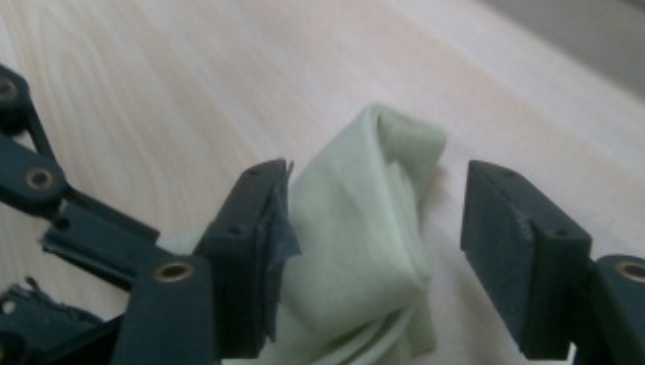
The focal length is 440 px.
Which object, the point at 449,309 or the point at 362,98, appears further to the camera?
the point at 362,98

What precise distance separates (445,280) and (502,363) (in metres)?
0.025

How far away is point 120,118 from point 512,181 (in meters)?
0.165

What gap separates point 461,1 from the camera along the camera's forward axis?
0.558ft

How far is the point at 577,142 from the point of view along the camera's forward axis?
133 millimetres

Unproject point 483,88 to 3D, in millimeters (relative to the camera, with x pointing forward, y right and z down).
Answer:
(150, 56, -33)

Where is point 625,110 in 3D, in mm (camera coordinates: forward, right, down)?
(133, 95, -23)

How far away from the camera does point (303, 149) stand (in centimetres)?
15.9

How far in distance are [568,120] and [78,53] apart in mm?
220

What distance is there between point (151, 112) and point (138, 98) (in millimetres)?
12

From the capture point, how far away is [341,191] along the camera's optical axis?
0.303 feet

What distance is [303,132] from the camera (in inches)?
6.39

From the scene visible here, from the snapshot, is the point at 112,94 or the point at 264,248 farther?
the point at 112,94

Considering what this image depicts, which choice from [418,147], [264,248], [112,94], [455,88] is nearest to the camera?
[264,248]

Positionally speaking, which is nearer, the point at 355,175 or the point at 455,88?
the point at 355,175

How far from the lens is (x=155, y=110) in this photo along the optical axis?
18.7 cm

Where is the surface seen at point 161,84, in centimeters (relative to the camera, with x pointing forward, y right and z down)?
(19.4, -7.1, -4.3)

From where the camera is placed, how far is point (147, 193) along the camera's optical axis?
0.168 metres

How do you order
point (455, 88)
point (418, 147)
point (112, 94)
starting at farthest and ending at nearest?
point (112, 94)
point (455, 88)
point (418, 147)

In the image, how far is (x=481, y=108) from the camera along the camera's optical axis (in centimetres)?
14.7

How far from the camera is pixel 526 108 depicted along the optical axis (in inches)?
5.62

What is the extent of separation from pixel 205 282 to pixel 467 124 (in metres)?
0.110
